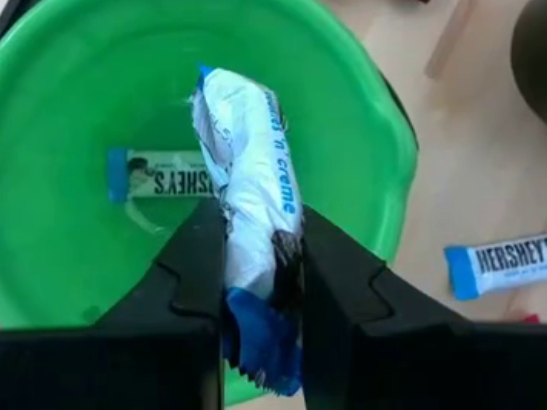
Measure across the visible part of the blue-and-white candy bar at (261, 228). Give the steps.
True size ≈ 1.4 cm
Opposite edges: (226, 234), (301, 222)
Apparent size = √((301 − 226)² + (234 − 222)²) = 76 px
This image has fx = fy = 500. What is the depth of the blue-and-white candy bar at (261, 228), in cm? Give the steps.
Depth = focal length × true size / apparent size = 500 × 1.4 / 76 = 9.2 cm
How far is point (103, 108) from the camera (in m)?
0.280
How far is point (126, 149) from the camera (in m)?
0.305
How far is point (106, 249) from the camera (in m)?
0.265
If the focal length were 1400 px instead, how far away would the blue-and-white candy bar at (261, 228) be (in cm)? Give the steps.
Depth = focal length × true size / apparent size = 1400 × 1.4 / 76 = 25.8 cm
